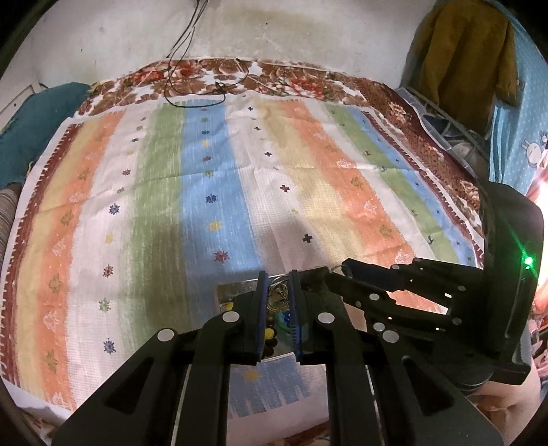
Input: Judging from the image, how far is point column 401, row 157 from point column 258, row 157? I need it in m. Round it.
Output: Point column 258, row 157 lies at a distance from point column 401, row 157 of about 0.53m.
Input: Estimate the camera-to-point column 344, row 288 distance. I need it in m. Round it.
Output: The estimated depth of point column 344, row 288 from the camera is 0.15m.
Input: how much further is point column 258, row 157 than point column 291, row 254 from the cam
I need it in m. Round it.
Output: Along the optical axis, point column 258, row 157 is offset behind point column 291, row 254 by 0.12m.
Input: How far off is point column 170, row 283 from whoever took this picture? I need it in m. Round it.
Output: Point column 170, row 283 is at a depth of 0.26m.
